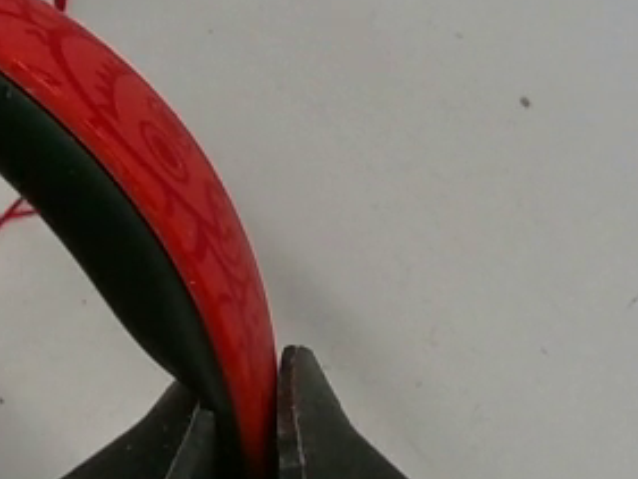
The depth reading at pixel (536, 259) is 0.480 meters.
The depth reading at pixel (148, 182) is 0.104 meters.
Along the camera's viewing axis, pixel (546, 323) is 0.466 meters out.
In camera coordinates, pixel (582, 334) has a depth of 0.466 meters.
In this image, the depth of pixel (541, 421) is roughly 0.445 meters.
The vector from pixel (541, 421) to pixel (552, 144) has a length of 0.160 meters.
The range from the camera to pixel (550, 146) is 0.509 meters.
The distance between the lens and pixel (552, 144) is 0.510 meters.
